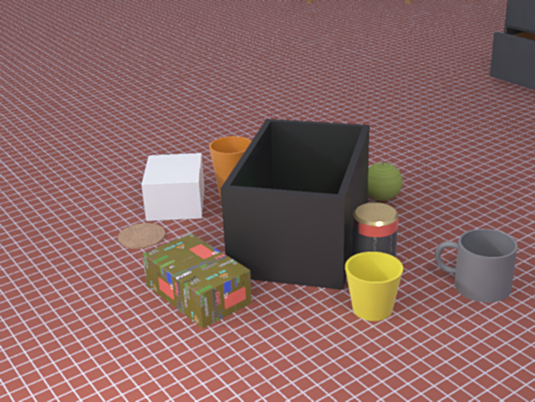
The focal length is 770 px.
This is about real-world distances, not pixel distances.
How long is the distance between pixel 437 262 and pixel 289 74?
1095 millimetres

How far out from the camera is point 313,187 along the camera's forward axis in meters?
1.52

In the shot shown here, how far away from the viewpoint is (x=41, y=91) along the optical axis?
2.18m

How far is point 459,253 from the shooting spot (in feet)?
4.01

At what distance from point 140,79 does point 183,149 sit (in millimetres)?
546

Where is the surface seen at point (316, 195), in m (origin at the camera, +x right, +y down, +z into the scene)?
(0.076, -0.008, 1.195)

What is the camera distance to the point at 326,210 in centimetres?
120.0

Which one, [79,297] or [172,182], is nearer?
[79,297]

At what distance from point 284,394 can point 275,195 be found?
31.7cm

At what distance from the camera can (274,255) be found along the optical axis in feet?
4.15

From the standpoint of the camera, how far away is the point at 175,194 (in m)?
1.47

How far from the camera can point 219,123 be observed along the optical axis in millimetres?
1922

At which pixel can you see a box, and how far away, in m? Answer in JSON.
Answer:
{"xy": [197, 279], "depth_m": 1.191}

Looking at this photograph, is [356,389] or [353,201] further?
[353,201]

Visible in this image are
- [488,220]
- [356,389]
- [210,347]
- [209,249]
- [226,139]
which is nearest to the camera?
[356,389]

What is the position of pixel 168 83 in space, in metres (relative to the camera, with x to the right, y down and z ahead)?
(-0.285, -0.337, 2.205)

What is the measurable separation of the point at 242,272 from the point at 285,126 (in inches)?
14.81

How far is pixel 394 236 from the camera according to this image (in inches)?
49.51

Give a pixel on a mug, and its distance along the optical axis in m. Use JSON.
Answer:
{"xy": [479, 270], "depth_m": 1.195}
